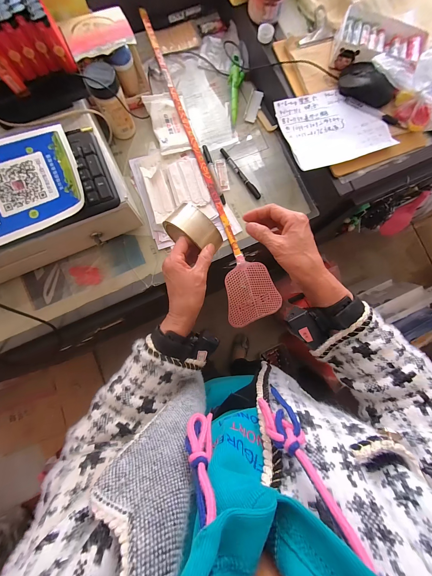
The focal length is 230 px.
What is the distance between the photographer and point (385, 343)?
265 millimetres

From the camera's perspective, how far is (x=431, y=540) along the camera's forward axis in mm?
144

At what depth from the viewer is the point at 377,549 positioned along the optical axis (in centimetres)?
13.4

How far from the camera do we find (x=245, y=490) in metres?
0.157

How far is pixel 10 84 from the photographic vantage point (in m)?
0.348

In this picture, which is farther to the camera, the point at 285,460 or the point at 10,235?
the point at 10,235

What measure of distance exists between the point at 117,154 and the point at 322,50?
0.467m

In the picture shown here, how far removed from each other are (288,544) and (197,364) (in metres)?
0.219

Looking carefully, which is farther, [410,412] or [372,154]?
[372,154]

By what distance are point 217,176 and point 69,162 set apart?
0.274m

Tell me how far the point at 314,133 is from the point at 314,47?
0.619 feet

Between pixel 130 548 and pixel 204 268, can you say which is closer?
pixel 130 548

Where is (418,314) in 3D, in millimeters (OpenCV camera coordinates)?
(835, 110, 890)

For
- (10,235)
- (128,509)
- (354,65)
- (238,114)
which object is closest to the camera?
(128,509)

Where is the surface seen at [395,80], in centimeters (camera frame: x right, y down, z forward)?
(32.2, -36.9, 39.6)

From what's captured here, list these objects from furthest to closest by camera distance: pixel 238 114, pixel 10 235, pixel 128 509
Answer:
pixel 238 114 > pixel 10 235 > pixel 128 509

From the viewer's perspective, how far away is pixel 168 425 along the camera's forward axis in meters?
0.250

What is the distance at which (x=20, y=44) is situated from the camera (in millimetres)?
330

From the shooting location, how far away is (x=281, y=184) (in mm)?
516

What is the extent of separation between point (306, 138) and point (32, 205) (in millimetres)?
480

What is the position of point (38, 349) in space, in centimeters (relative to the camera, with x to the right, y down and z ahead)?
(-42.3, 14.7, 55.5)

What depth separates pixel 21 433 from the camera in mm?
1181

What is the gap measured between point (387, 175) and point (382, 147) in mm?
53
